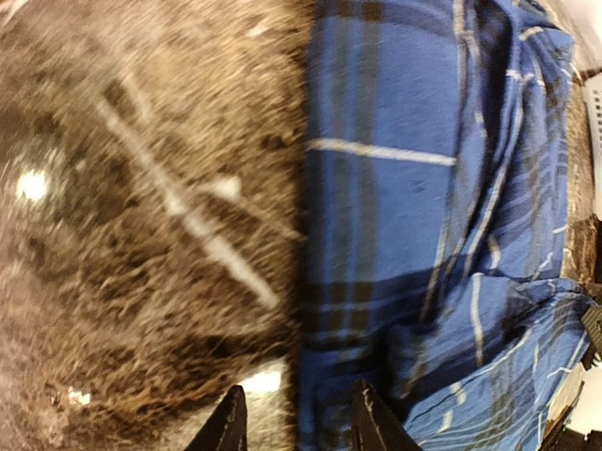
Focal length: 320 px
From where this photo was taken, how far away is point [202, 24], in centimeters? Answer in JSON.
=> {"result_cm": 9}
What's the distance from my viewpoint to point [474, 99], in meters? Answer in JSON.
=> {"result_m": 0.12}
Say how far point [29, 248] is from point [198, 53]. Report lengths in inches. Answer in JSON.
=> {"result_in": 3}
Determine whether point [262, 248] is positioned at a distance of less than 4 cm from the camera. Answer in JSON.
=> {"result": false}
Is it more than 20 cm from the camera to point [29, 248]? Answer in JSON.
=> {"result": false}
